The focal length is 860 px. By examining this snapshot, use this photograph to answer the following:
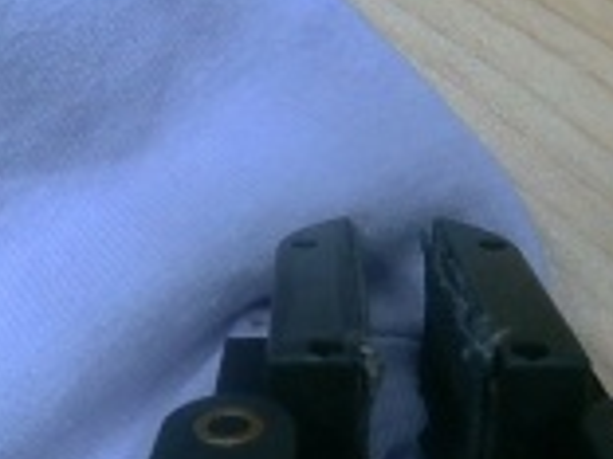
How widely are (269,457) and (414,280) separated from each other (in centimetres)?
4.0

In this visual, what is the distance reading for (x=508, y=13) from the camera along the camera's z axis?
0.139 meters

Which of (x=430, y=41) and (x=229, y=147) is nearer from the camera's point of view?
(x=229, y=147)

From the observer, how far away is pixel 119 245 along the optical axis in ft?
0.327

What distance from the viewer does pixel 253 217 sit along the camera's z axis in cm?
10.0

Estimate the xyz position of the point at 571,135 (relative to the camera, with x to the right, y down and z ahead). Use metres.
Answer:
(0.040, -0.014, 0.129)

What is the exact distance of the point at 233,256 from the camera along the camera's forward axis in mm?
99

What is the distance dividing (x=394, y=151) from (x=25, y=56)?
0.053m

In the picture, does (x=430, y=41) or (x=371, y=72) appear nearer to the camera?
(x=371, y=72)

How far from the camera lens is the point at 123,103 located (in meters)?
0.114

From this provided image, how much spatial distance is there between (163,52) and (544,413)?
0.072 m

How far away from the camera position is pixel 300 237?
96 mm

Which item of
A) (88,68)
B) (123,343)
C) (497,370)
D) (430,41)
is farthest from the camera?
(430,41)

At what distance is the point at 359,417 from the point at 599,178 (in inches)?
2.70

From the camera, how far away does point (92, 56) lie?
4.64 inches

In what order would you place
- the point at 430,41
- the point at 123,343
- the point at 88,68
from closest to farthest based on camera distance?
the point at 123,343
the point at 88,68
the point at 430,41

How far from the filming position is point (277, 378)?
0.074 m

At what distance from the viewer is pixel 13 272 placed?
0.099m

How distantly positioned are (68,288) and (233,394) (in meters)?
0.029

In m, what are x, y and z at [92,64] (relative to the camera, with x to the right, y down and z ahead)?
(-0.029, -0.022, 0.117)

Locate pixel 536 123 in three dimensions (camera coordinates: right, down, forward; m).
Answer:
(0.035, -0.016, 0.131)

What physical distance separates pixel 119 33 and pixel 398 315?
56 millimetres

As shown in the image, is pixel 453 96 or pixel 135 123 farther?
pixel 453 96
